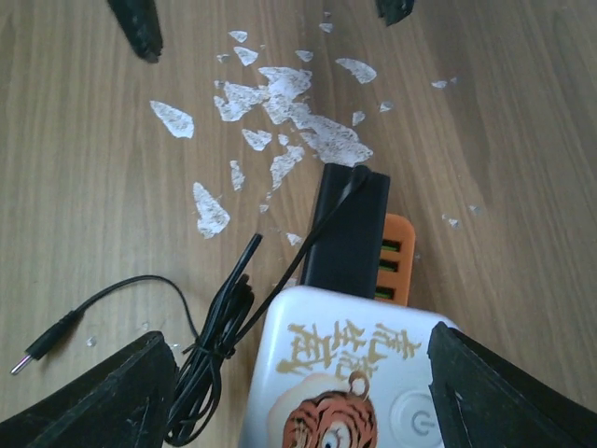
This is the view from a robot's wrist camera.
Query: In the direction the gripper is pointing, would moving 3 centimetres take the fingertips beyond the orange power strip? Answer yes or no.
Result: no
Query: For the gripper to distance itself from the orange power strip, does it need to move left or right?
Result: left
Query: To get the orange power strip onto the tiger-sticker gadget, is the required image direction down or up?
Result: down
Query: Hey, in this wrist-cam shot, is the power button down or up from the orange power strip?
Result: down
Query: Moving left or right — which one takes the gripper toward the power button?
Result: right
